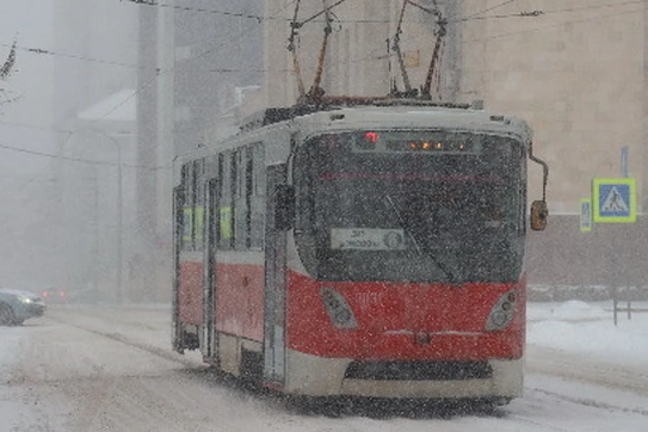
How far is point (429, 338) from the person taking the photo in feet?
59.5

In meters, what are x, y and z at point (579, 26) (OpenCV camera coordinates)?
(7.38, -5.47, 56.35)

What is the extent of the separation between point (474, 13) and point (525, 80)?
2557 mm

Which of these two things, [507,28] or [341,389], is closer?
[341,389]

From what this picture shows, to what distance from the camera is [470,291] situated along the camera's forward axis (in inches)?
723

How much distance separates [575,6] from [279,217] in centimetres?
3888

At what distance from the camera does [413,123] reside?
18.5 m

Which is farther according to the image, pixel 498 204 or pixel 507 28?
pixel 507 28

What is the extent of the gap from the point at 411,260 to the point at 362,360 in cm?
107

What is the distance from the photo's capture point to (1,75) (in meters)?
32.4

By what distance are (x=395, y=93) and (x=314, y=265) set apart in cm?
343

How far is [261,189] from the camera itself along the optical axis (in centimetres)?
2002

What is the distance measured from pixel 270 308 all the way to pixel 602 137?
38.3m

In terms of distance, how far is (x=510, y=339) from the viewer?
18.3m

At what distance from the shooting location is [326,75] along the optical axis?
254ft

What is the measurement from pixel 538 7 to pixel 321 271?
38460 millimetres

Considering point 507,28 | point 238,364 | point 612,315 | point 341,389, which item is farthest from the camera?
point 507,28

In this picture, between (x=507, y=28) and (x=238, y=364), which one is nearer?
(x=238, y=364)

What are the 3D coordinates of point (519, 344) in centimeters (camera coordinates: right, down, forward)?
(184, 121, 1844)

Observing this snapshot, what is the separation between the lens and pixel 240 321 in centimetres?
2128

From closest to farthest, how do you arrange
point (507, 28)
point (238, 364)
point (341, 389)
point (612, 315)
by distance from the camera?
point (341, 389) < point (238, 364) < point (612, 315) < point (507, 28)

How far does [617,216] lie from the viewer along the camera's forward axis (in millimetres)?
35411

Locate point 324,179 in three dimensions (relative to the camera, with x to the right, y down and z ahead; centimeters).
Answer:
(0, -35, 1849)
